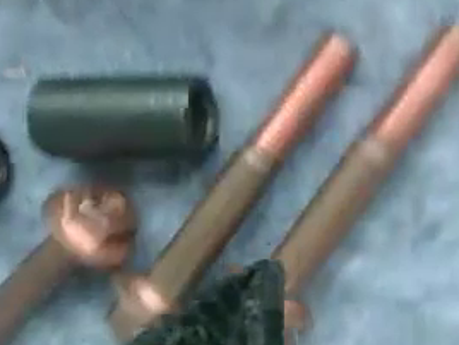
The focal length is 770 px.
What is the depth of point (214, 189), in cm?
15.3
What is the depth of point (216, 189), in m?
0.15
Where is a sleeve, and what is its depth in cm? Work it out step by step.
Pixel: (122, 117)
Endpoints: (26, 117), (218, 117)
Apparent span = 218 - 26 = 192 px
Actual span: about 3.7 cm
Distance = focal length * actual span / apparent span = 770 * 3.7 / 192 = 14.8 cm
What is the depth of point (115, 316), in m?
0.15
